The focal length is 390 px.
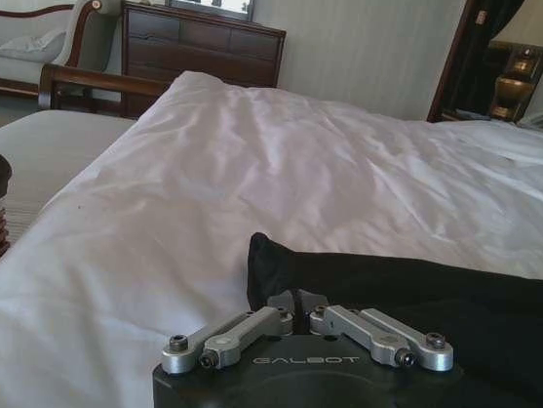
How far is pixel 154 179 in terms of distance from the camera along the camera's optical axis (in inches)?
18.06

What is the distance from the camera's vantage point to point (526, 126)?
6.887ft

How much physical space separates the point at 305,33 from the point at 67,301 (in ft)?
11.231

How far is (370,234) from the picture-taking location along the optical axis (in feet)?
1.596

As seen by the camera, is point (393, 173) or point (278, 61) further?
point (278, 61)

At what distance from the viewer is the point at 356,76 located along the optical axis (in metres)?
3.471

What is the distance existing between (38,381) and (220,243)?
0.215 m

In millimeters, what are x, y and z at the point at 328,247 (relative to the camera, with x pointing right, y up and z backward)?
(64, -49, -433)

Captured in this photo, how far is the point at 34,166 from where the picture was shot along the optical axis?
0.907m

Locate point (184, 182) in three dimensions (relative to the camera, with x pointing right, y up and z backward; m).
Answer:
(-0.109, 0.027, -0.487)

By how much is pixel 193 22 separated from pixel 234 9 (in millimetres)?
543

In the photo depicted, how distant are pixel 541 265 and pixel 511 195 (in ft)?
0.949

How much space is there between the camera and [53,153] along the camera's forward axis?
1007 millimetres

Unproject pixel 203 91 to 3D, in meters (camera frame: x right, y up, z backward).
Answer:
(-0.209, 0.344, -1.189)

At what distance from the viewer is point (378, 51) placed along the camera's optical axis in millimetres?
3408

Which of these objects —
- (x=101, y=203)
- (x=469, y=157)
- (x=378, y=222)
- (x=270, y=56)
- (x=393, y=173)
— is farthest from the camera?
(x=270, y=56)

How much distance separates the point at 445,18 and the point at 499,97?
1.351 metres

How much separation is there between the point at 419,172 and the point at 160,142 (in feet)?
1.654

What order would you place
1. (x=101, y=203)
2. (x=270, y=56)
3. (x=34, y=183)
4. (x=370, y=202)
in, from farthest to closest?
(x=270, y=56)
(x=34, y=183)
(x=370, y=202)
(x=101, y=203)

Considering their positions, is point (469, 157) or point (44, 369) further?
point (469, 157)

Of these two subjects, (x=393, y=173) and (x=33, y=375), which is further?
(x=393, y=173)

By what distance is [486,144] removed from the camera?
1310 millimetres

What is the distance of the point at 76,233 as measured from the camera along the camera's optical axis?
299 mm
